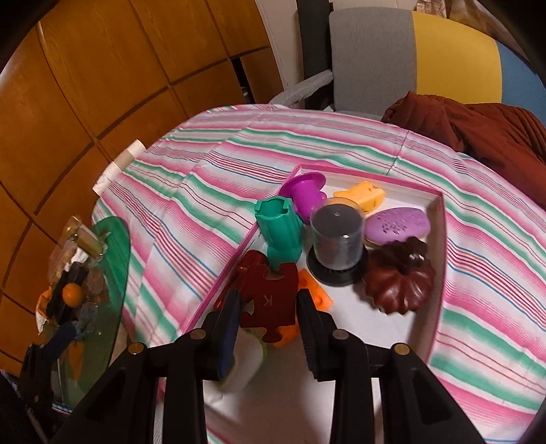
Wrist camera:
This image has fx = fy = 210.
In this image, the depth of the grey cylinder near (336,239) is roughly 15 centimeters.
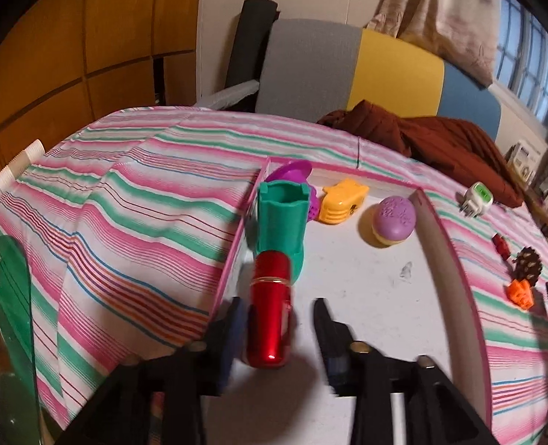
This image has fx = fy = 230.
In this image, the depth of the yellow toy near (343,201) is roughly 20 centimeters.
